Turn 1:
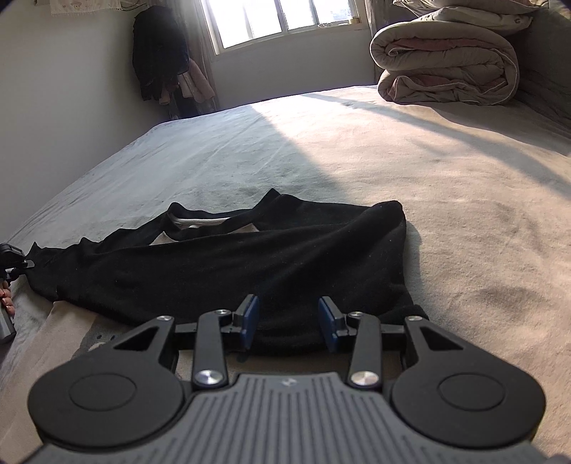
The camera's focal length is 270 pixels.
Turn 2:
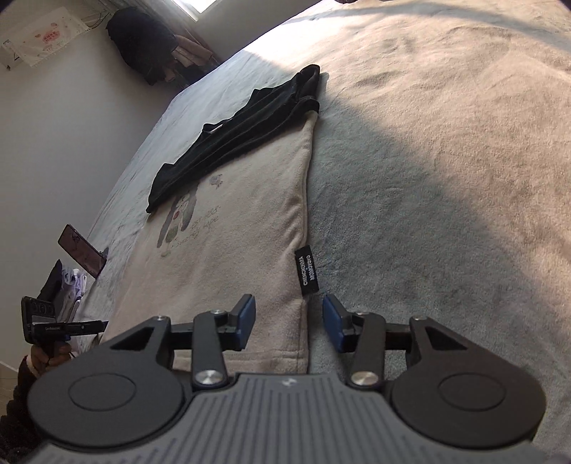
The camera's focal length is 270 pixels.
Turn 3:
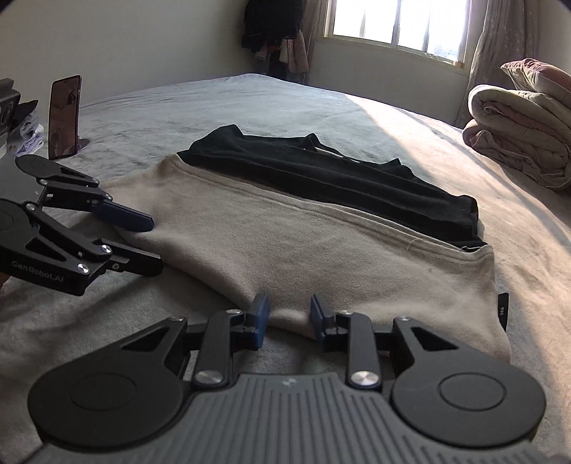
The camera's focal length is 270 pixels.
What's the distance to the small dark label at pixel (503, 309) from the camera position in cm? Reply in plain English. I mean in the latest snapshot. 15.4 cm or so.
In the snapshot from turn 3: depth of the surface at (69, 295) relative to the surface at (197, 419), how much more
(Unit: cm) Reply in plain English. It's 9.9 cm deeper.
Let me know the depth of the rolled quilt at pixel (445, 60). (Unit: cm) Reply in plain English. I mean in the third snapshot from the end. I'd estimate 55.4 cm.
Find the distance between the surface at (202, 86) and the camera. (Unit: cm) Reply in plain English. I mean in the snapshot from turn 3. The depth is 115.8 cm.
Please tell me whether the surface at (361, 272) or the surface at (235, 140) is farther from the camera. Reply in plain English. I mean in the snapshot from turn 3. The more distant is the surface at (235, 140).
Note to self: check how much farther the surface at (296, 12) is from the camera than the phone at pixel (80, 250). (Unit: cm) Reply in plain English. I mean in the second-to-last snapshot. The surface at (296, 12) is 118.4 cm farther back.
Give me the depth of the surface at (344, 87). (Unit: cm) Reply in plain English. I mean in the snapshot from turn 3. Depth: 224.5 cm.
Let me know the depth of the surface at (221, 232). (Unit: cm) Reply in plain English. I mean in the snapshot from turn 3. It's 19.1 cm away.
